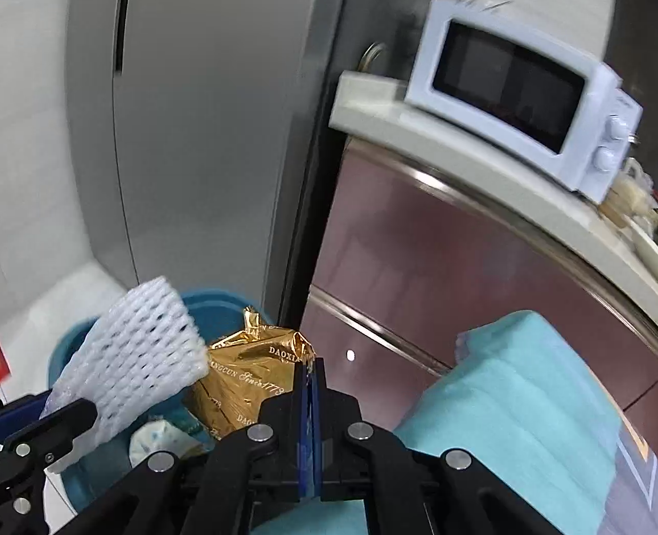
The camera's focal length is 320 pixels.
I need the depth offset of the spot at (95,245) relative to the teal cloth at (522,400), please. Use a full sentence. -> Along the depth axis, the spot at (95,245) lies beyond the teal cloth at (522,400) by 901 millimetres.
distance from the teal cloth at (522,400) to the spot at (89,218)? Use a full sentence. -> The direct distance between the teal cloth at (522,400) and the spot at (89,218) works out to 1411 millimetres.
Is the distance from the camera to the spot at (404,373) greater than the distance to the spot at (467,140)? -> yes
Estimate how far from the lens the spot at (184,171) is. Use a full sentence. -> Relative to the camera, the spot at (184,171) sits at a depth of 575 millimetres.
